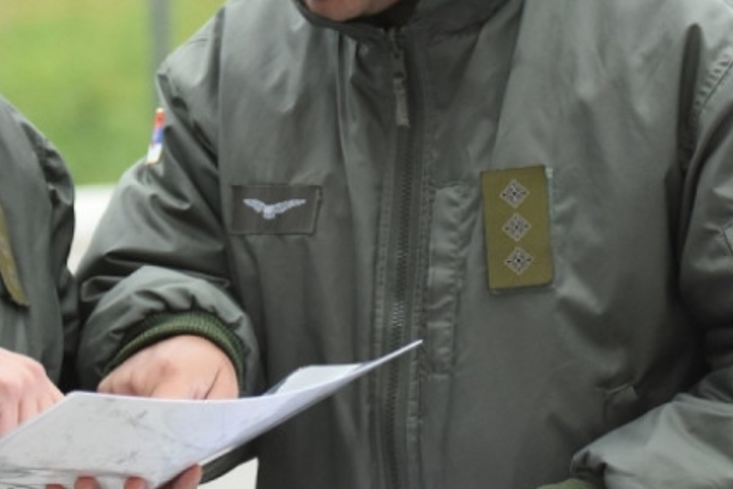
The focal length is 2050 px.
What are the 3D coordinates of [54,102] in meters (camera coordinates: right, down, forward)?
(-1.53, -0.69, 9.93)

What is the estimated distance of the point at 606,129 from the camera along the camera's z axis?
7.54 feet

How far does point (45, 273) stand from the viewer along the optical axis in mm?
2471

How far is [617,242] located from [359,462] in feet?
1.28

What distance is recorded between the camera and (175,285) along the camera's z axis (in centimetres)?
242

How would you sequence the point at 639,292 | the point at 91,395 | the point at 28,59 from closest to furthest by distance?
the point at 91,395, the point at 639,292, the point at 28,59

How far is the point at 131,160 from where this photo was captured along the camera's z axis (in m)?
8.75

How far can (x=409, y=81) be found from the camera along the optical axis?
236 cm

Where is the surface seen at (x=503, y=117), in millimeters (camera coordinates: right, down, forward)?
(155, -143, 2321)

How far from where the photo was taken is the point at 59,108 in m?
9.78

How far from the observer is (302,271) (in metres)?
2.43

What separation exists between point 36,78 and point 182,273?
8106mm

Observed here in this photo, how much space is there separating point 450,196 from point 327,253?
17cm

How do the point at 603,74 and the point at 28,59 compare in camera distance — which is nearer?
the point at 603,74

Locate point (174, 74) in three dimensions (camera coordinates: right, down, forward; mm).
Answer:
(-243, -215, 2576)

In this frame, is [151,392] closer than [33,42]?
Yes

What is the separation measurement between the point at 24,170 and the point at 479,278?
1.94 feet

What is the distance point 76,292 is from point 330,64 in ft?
1.43

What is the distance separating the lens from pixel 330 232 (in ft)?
7.88

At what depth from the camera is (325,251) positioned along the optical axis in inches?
94.6

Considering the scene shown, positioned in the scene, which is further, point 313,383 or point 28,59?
point 28,59

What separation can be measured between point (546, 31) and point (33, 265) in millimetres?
671

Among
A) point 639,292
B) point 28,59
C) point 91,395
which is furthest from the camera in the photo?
point 28,59
